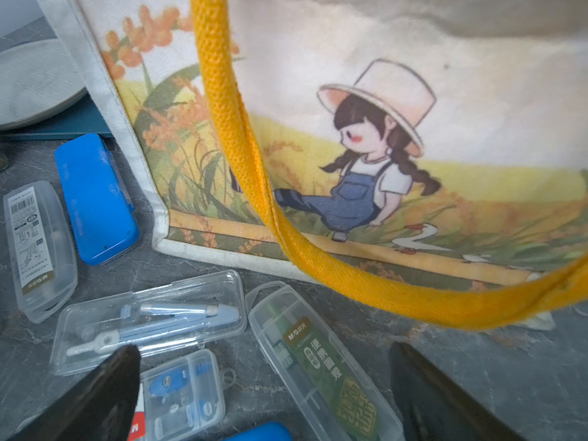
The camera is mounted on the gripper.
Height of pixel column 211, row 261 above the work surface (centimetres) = 0.0
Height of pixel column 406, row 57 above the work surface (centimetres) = 16.1
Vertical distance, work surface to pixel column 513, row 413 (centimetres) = 0.0
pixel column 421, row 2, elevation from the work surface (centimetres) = 17.7
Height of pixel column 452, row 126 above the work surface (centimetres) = 13.9
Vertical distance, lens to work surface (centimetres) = 21.2
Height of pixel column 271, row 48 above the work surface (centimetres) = 15.9
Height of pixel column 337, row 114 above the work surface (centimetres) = 13.7
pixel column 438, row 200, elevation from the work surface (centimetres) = 10.1
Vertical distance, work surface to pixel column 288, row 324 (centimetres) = 1.8
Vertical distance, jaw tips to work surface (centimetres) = 10.5
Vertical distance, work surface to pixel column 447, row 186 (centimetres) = 11.1
